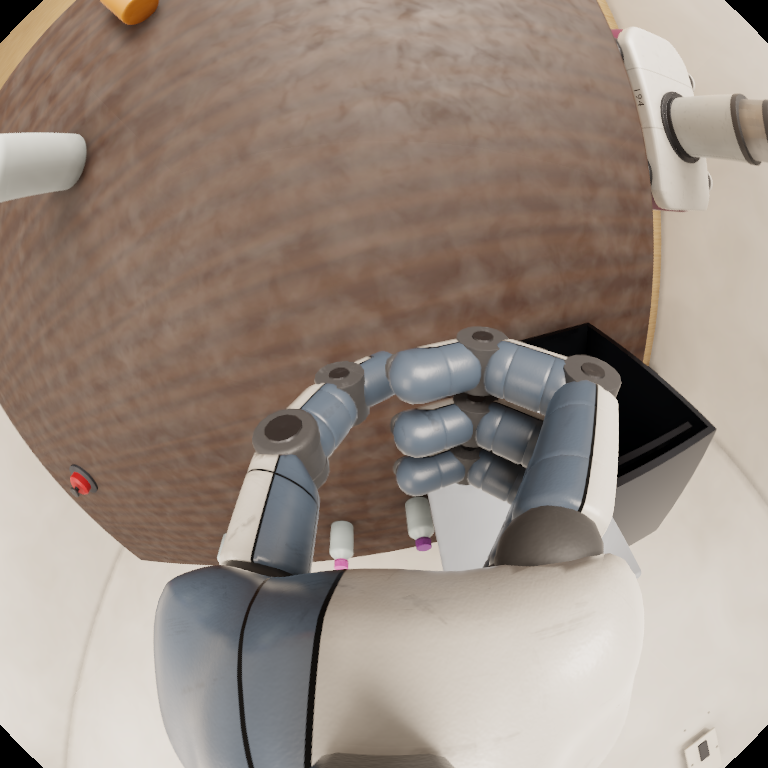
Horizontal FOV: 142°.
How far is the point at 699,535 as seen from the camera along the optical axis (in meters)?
0.624

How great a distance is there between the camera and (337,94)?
0.229 metres

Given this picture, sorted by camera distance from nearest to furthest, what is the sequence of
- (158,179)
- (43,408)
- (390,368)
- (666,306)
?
(390,368) → (158,179) → (43,408) → (666,306)

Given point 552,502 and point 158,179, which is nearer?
point 552,502

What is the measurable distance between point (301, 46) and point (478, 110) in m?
0.218

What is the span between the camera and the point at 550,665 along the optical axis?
0.063 ft

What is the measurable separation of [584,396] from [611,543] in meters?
0.175

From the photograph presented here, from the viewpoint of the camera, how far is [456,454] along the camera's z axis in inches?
4.40

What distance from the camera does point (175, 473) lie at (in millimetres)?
514

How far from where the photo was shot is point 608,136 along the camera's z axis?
242 millimetres

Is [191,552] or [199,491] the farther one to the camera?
[191,552]

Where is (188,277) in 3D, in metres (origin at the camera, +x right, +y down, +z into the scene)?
(-0.251, -0.137, 0.326)

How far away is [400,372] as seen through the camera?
0.082 meters

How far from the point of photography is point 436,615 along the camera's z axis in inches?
1.03

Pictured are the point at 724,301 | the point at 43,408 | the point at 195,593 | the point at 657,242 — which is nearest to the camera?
the point at 195,593

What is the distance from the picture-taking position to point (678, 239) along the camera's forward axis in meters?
0.846

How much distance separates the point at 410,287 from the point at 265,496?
12.95 inches

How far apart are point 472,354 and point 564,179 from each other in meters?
0.379

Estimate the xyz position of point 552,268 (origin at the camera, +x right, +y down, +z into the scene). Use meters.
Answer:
(0.224, -0.154, 0.350)

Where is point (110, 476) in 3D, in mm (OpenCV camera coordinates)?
(-671, 227, 525)

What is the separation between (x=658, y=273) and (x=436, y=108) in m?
1.577

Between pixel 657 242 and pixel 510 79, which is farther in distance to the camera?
pixel 657 242

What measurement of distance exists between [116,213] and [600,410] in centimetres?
51.4
